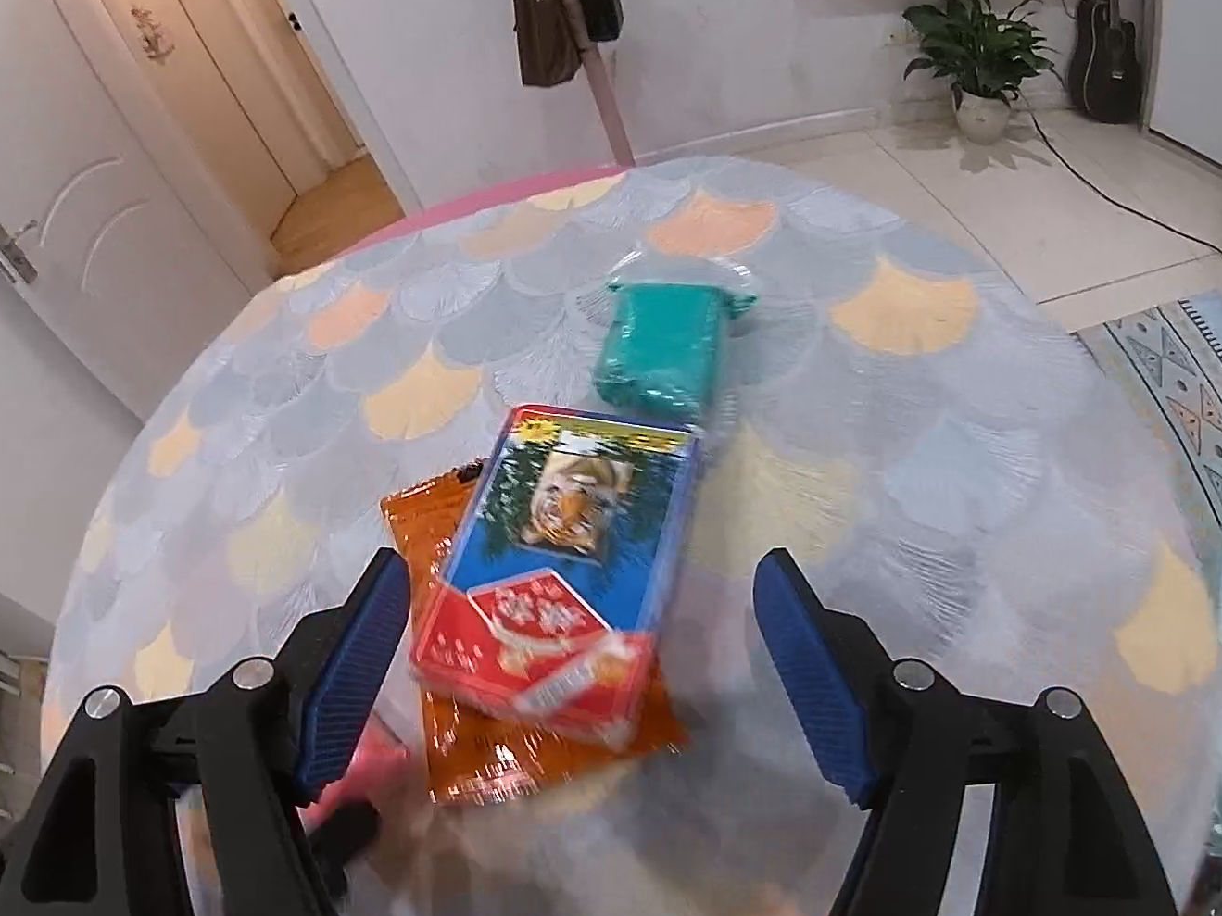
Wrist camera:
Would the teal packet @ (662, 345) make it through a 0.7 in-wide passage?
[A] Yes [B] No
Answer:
B
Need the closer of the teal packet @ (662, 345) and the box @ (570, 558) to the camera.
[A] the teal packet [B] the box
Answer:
B
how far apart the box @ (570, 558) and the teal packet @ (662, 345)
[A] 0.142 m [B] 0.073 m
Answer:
B
